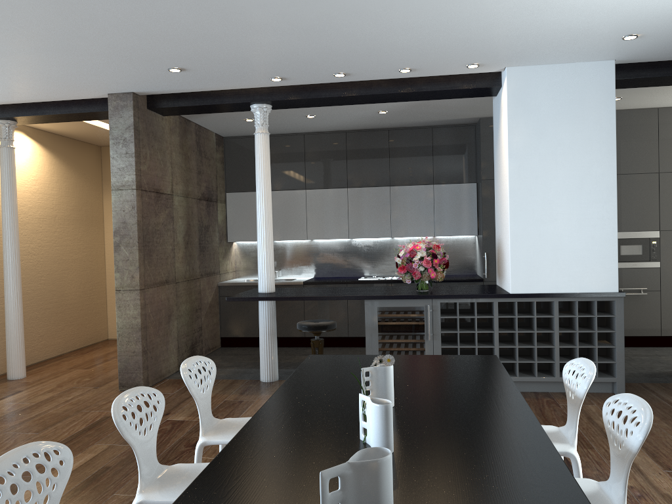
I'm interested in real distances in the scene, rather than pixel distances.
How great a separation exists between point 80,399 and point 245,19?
391 centimetres

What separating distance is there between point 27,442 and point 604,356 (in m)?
5.02

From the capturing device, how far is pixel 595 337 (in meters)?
5.30

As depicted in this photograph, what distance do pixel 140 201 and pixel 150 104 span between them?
1.05 meters

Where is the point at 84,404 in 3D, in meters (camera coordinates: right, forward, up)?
(-2.35, 5.44, -1.43)

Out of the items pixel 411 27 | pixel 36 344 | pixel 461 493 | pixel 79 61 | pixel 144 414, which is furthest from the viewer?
pixel 36 344

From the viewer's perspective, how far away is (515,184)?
209 inches

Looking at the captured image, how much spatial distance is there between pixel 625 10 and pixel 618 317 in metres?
2.63

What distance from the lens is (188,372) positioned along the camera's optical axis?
124 inches

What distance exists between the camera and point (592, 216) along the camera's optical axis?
5.21 metres

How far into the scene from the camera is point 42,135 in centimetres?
760

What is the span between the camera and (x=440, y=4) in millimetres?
3803

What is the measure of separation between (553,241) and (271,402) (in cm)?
350

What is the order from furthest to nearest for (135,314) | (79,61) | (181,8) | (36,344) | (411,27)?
(36,344), (135,314), (79,61), (411,27), (181,8)

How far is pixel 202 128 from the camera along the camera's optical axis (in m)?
7.63

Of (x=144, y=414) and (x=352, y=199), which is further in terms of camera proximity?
(x=352, y=199)

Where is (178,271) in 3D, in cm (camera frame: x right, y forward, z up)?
(-183, 676, -23)

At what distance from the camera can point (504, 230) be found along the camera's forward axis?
18.3 feet

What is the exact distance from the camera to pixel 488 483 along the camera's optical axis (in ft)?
5.85

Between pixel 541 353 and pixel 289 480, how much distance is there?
436 cm

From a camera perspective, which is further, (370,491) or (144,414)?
(144,414)

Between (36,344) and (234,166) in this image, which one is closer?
(36,344)

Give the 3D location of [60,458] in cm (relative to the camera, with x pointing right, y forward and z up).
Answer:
(-96, 202, -71)
